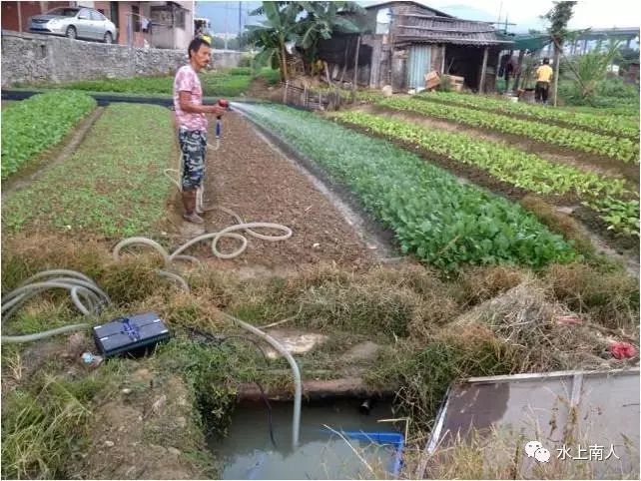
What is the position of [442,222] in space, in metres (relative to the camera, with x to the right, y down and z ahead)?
(1.35, -0.20, 6.27)

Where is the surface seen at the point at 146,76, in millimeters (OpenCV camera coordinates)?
(-8436, -7953, 27453)

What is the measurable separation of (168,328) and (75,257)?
138 cm

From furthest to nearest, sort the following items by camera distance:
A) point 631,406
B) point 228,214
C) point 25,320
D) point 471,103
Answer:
point 471,103
point 228,214
point 25,320
point 631,406

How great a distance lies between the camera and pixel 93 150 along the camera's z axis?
10062 mm

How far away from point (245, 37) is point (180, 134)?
1935 cm

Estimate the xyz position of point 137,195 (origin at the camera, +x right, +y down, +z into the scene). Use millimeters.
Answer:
(-2283, -566, 7066)

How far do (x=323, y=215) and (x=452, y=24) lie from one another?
20395 millimetres

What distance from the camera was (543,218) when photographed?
7.50 m

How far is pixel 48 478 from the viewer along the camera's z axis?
3107 mm

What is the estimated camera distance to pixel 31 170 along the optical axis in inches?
357

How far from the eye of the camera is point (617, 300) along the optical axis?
513 cm

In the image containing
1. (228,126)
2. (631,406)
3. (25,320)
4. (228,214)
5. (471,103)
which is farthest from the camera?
(471,103)

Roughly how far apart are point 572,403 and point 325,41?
951 inches

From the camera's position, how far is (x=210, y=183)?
8.96 metres

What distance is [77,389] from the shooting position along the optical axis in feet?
11.8

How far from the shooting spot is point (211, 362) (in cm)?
405

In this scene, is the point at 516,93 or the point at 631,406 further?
the point at 516,93

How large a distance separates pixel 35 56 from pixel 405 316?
870 inches

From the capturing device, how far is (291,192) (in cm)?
833

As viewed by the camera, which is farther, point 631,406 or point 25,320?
point 25,320

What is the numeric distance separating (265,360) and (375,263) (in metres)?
2.01
